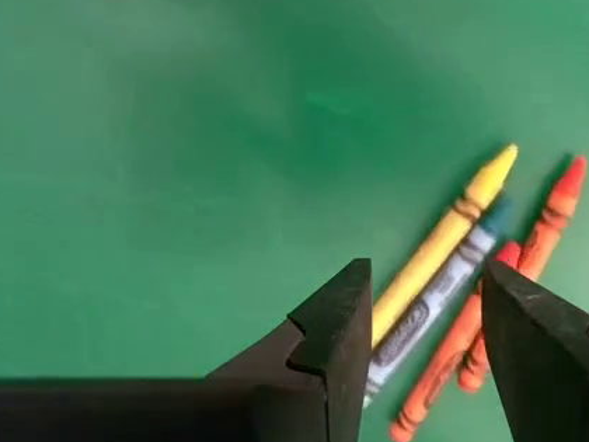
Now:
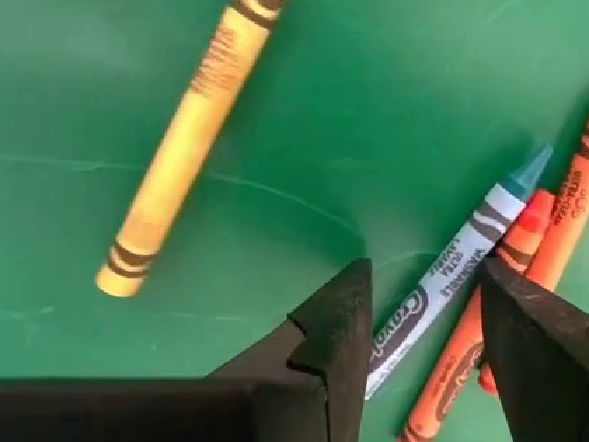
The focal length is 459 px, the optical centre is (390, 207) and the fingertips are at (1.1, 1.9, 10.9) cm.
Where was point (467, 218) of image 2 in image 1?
[455, 248]
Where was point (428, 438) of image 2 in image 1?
[417, 422]
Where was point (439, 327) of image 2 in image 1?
[433, 334]
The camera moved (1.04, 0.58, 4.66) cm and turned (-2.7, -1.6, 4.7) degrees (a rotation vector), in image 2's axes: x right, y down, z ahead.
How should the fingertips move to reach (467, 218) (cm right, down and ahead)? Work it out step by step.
Match in image 1: (455, 248)
Lens distortion: small
Corrected for the turn = (455, 248) rotated by (2.7, 1.6, -4.7) degrees = (470, 220)
Parallax in x = 470 - 467 = 3 px, too small to triangulate
Depth ≈ 11.3 cm
Right of the camera = (x - centre x) * depth / focal length = (467 - 390) * 11.3 / 459 = 1.9 cm
Down from the camera = (y - centre y) * depth / focal length = (218 - 207) * 11.3 / 459 = 0.3 cm
From the fingertips = (right, down, depth) - fingertips = (1.9, 0.3, 11.3) - (1.1, 1.9, 10.9) = (0.8, -1.6, 0.4) cm
Between the fingers? maybe
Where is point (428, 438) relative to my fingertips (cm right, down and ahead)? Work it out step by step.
Match in image 1: (417, 422)
Lens distortion: small
Corrected for the turn = (417, 422) rotated by (2.7, 1.6, -4.7) degrees = (446, 393)
Parallax in y = 393 - 438 = -45 px
Pixels from centre = 393 - 207 = 186 px
Depth = (focal length * move down - pixels from centre * move ahead) / parallax = (459 * 0.58 - 186 * 4.66) / (-45) = (266.22 - 866.76) / (-45) = -600.54 / (-45) = 13.3 cm
Right of the camera = (x - centre x) * depth / focal length = (428 - 390) * 13.3 / 459 = 1.1 cm
Down from the camera = (y - centre y) * depth / focal length = (438 - 207) * 13.3 / 459 = 6.7 cm
From the fingertips = (right, down, depth) - fingertips = (1.1, 6.7, 13.3) - (1.1, 1.9, 10.9) = (0.0, 4.8, 2.4) cm
Between the fingers? no
